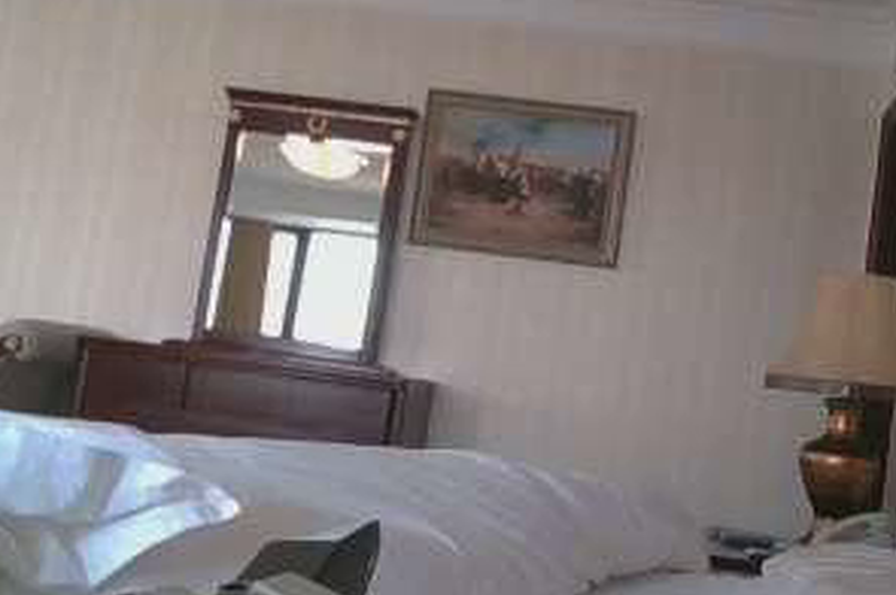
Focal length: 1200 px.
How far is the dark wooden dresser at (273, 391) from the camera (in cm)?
391.6
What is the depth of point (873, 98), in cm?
435.9
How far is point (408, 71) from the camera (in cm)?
442.5
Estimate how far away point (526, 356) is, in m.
4.304
